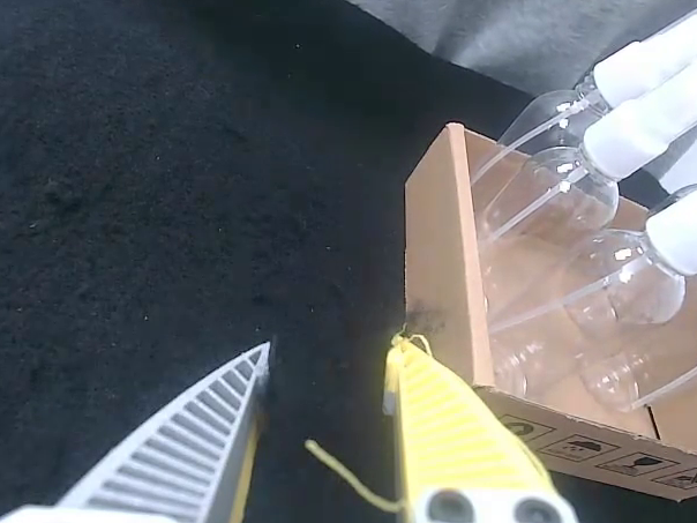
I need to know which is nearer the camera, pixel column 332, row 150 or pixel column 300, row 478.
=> pixel column 300, row 478
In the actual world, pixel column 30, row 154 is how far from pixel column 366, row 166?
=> 16.8 cm
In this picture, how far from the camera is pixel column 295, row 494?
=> 18.8 cm
